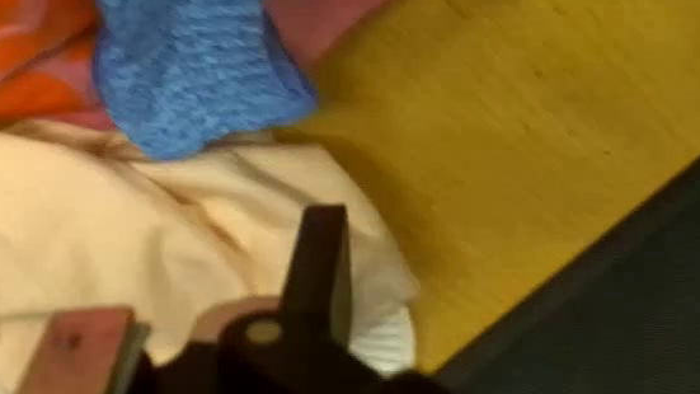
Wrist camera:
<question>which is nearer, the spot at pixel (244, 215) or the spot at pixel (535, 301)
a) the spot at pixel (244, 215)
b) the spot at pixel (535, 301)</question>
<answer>a</answer>
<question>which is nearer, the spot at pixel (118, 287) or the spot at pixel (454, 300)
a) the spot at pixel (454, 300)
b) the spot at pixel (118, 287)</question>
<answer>b</answer>
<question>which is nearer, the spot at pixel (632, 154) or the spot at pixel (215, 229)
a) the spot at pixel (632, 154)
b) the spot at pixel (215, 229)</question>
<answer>b</answer>
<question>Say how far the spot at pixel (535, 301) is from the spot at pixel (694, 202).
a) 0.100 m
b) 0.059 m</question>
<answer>a</answer>
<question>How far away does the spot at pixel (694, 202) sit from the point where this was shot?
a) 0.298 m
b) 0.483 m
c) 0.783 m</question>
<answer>b</answer>
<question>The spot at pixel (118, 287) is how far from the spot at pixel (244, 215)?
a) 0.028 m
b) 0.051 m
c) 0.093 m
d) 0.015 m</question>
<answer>b</answer>
